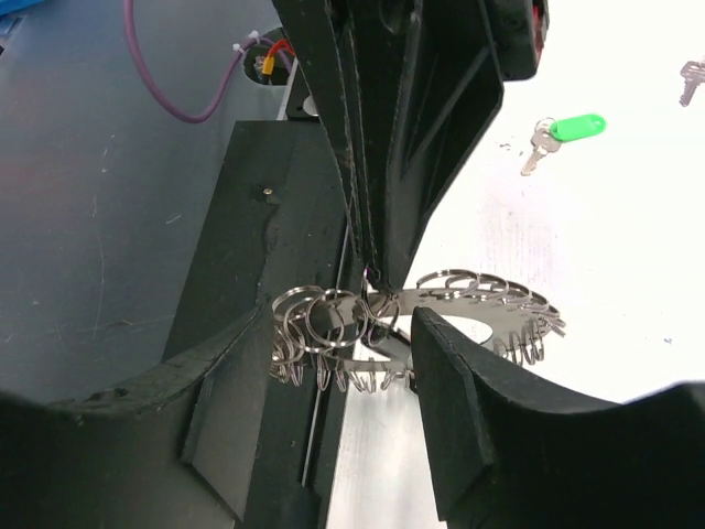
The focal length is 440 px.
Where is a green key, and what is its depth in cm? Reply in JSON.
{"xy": [571, 129], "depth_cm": 37.8}
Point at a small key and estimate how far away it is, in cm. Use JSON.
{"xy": [544, 143], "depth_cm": 38.1}
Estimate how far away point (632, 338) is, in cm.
30.5
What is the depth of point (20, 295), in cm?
40.5
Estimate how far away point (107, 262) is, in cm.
40.6
